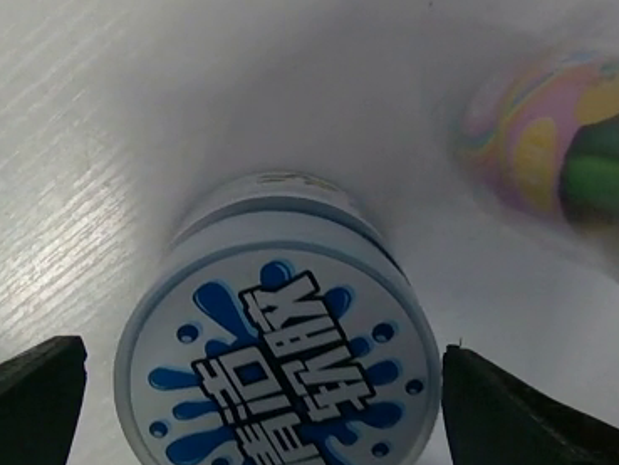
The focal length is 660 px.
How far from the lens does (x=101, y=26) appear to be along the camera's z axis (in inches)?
6.80

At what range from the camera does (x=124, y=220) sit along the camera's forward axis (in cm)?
18.5

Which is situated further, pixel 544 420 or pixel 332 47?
pixel 332 47

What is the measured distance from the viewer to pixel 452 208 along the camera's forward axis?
0.620ft

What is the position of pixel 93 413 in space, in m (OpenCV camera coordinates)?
(-0.068, 0.057, 0.200)

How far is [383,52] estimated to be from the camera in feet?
0.584

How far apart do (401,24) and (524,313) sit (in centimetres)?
9.0

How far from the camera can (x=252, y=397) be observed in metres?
0.125

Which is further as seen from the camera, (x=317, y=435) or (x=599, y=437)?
(x=317, y=435)

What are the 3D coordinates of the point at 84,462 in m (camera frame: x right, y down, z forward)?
(-0.072, 0.074, 0.204)

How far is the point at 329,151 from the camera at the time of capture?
18.3 cm

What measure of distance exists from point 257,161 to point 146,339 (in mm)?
75

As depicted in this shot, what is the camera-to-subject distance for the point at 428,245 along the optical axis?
0.191 m

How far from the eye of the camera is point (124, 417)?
4.93 inches

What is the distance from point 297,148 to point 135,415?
8.8 centimetres

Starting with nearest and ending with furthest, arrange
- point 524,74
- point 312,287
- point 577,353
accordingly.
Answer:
point 312,287
point 524,74
point 577,353

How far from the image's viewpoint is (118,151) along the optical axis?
0.593 feet

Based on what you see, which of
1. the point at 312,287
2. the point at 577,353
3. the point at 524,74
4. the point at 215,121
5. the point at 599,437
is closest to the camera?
the point at 599,437

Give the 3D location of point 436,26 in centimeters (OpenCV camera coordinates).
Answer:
(3.3, -5.3, 17.7)

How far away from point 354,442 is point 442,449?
0.091m

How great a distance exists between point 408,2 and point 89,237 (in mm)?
107

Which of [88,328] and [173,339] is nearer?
[173,339]
